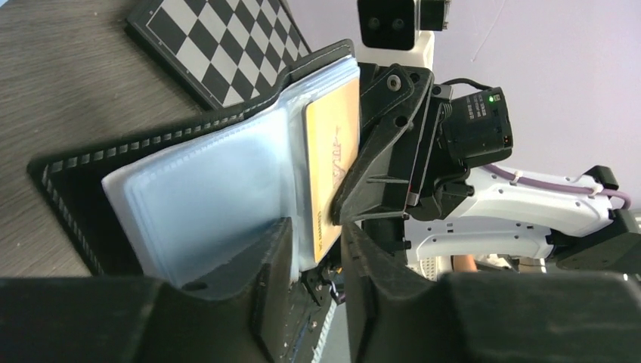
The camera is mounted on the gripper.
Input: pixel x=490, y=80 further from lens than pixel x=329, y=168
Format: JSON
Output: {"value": true}
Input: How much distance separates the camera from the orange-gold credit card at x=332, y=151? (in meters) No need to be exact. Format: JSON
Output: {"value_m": 0.16}
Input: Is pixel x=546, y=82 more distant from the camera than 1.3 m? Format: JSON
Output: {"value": false}
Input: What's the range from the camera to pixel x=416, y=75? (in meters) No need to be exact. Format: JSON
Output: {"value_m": 0.21}
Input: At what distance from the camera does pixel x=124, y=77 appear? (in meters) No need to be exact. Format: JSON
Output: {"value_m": 0.29}
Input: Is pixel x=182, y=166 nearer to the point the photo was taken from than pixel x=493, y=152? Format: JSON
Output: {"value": true}
